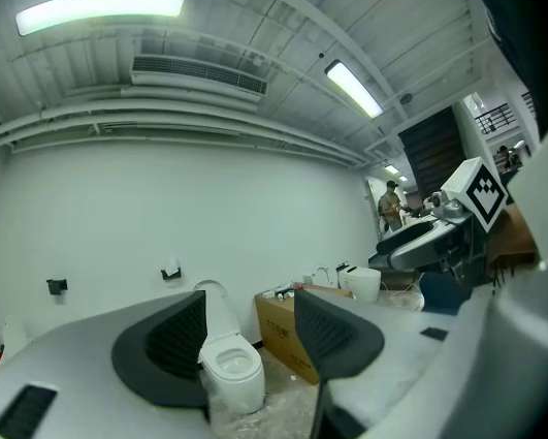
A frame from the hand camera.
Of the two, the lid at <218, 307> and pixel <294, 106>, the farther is pixel <294, 106>.
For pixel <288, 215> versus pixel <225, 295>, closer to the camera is pixel <225, 295>.
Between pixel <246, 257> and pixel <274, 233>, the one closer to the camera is pixel <246, 257>.
